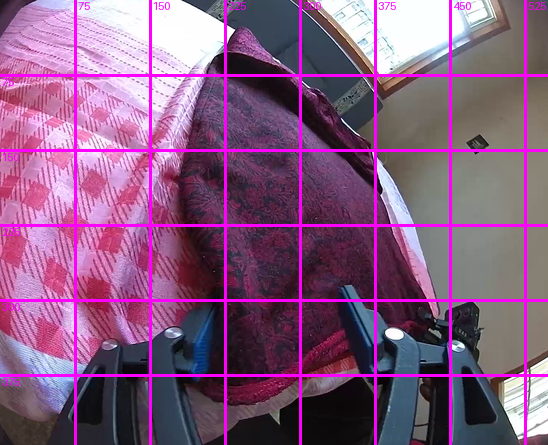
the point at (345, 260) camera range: 8.4 in
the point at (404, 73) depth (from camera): 53.7 in
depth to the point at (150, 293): 3.6 in
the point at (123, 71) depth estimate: 5.3 in
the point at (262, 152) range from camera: 7.8 in
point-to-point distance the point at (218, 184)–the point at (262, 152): 2.7 in
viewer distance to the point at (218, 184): 5.8 in
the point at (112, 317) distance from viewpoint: 2.8 in
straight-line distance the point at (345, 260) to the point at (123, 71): 10.9 in
